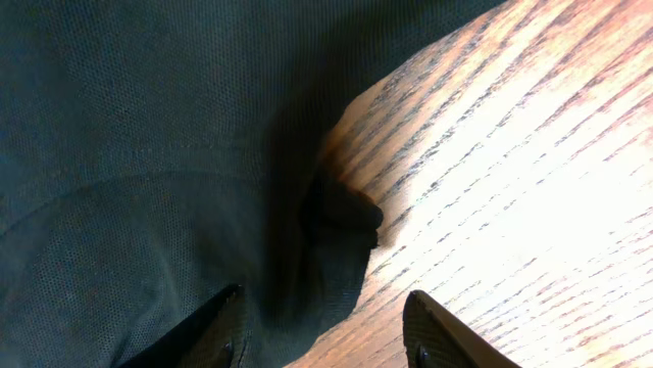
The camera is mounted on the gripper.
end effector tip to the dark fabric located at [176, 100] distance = 7.1 centimetres
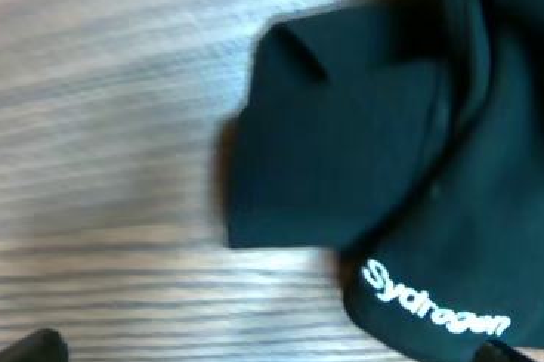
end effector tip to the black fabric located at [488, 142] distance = 8.1 centimetres
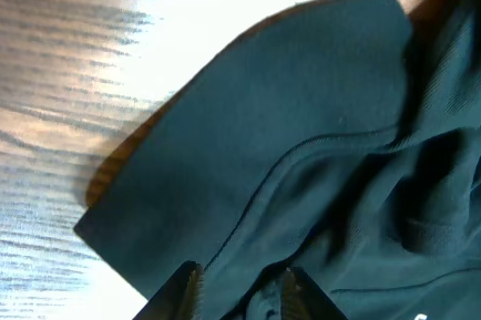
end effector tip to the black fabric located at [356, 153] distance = 8.6 centimetres
